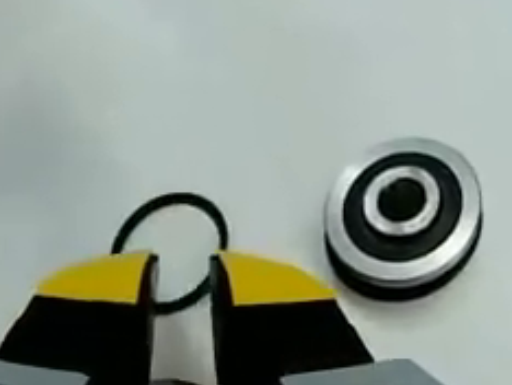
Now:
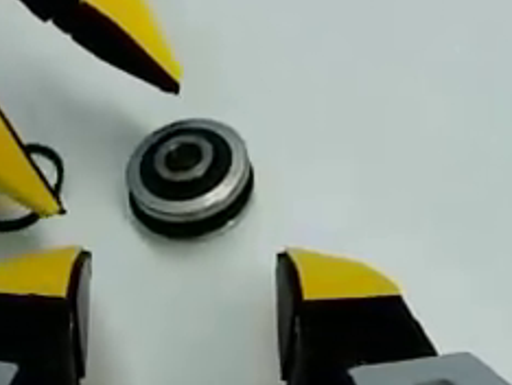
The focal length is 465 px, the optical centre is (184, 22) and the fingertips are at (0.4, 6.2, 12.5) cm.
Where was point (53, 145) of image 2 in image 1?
[206, 194]
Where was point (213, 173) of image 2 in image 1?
[441, 216]
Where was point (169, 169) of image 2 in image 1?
[386, 218]
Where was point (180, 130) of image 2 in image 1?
[388, 161]
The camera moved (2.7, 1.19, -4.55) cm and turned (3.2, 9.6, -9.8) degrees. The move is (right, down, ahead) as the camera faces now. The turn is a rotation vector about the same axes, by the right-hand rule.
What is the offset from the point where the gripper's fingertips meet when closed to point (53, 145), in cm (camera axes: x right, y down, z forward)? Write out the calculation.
Same point in image 1: (206, 194)
Lens distortion: small
Without the rotation = (206, 194) rotated by (-3.2, -9.6, 9.8) degrees = (95, 221)
Disparity in y = 221 − 145 = 76 px
Pixels from centre = 221 − 22 = 199 px
Depth = (focal length × move down − pixels from centre × move ahead) / disparity = (465 × 1.19 − 199 × (-4.55)) / 76 = (553.35 − (-905.45)) / 76 = 1458.8 / 76 = 19.2 cm
Right of the camera ≈ -5.7 cm
Down from the camera ≈ 5.4 cm
From the fingertips = (right, down, depth) − fingertips = (-5.7, 5.4, 19.2) − (0.4, 6.2, 12.5) = (-6.1, -0.8, 6.7) cm
Between the fingers? no
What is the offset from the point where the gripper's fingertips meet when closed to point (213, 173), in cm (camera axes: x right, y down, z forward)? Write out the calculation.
Same point in image 1: (441, 216)
Lens distortion: too large to triangulate
Depth by eye ≈ 14.3 cm
Right of the camera ≈ 0.9 cm
Down from the camera ≈ 4.8 cm
From the fingertips = (right, down, depth) − fingertips = (0.9, 4.8, 14.3) − (0.4, 6.2, 12.5) = (0.5, -1.4, 1.8) cm
Between the fingers? no
